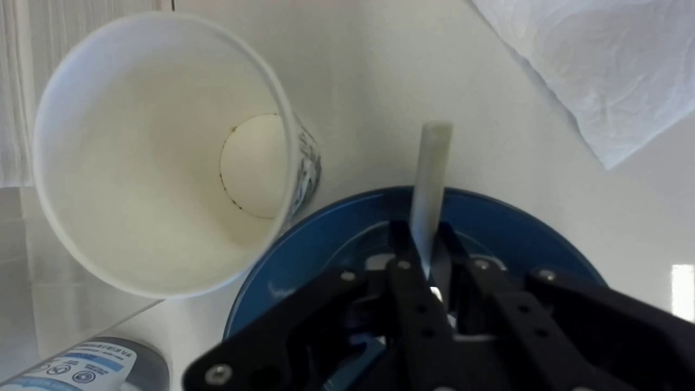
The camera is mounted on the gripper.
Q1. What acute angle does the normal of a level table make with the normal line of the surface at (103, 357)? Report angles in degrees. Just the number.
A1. 86

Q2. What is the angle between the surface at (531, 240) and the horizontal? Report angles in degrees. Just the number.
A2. 20

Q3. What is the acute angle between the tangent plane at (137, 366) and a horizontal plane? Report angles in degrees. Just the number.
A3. 82

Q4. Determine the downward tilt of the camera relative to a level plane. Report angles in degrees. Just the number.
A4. 81

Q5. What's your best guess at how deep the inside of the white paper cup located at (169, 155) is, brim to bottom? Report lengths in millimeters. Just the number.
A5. 117

